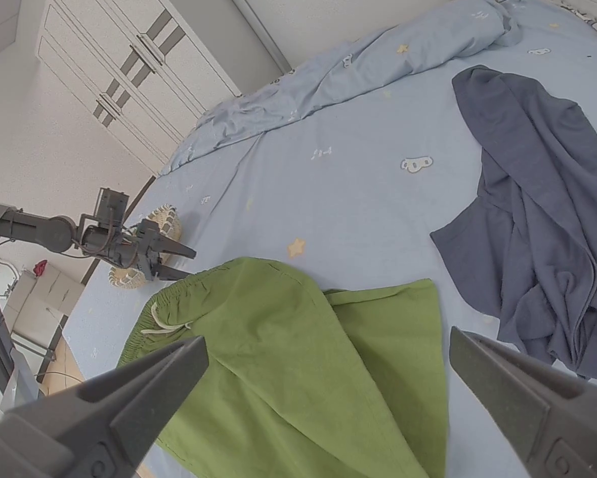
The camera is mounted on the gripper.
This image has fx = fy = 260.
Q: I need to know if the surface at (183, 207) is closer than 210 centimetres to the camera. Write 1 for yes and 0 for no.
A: 1
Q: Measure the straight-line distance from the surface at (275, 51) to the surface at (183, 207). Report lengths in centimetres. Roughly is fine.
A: Estimated: 137 centimetres.
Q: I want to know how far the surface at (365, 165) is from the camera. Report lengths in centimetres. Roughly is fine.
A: Roughly 44 centimetres.
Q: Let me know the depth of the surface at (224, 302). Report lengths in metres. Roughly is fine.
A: Maybe 0.36 metres.
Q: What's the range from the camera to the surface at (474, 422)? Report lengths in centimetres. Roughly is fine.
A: It's 17 centimetres away.
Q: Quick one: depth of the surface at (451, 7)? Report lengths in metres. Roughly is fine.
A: Maybe 0.49 metres.
